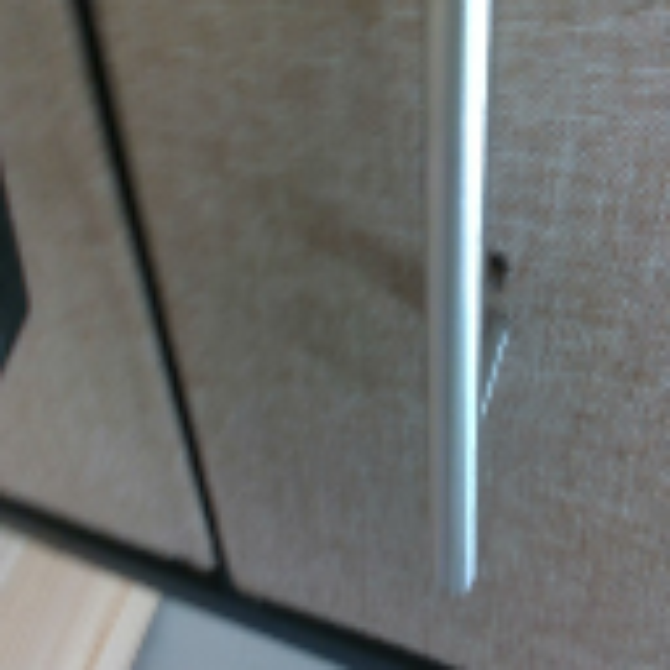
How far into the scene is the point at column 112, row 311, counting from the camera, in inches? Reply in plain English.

The camera is separated from the point at column 112, row 311 by 9.1 in.

